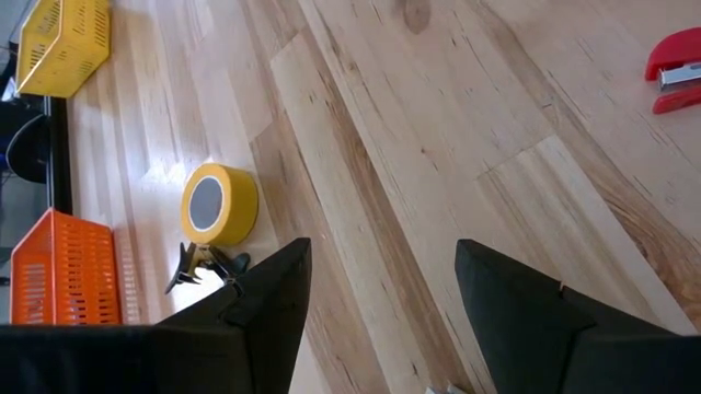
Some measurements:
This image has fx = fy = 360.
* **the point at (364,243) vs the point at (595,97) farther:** The point at (364,243)
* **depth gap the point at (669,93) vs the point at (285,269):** 54 mm
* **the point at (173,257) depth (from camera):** 318 mm
